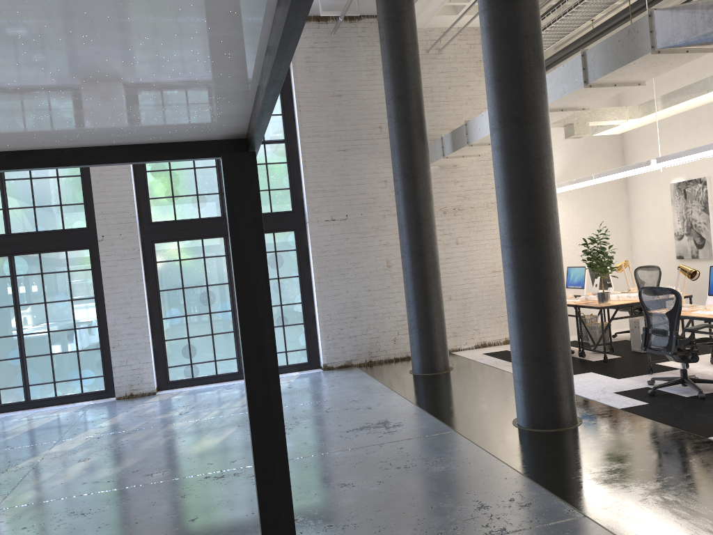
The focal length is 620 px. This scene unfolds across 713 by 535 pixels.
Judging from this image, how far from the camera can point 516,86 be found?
5.31 meters

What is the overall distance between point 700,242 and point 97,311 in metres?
8.93

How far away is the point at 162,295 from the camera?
9261 mm

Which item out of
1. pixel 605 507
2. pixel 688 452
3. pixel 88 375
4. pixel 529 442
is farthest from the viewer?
pixel 88 375

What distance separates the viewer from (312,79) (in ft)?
31.0

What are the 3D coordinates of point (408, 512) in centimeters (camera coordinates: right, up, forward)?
(33, -151, 397)

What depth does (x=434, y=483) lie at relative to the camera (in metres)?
4.43

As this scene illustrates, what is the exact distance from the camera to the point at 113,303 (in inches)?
347

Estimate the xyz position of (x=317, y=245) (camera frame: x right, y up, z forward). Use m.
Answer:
(-0.60, 0.48, 9.46)

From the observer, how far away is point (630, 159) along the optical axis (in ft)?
34.5

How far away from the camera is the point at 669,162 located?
7.47 metres

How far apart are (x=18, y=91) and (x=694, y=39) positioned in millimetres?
4399

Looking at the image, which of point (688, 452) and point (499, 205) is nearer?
point (688, 452)

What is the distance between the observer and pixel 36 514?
4608mm

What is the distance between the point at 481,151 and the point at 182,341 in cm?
524

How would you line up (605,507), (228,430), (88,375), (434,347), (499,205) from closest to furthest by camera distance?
(605,507)
(499,205)
(228,430)
(434,347)
(88,375)

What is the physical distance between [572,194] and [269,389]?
8.81 metres

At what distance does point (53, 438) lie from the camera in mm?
6915

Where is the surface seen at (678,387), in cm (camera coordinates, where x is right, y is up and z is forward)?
(332, -114, 636)

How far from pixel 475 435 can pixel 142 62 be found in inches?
178

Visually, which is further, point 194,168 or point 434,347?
point 194,168

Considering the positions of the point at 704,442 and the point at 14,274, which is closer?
the point at 704,442

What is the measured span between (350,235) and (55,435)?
486 cm
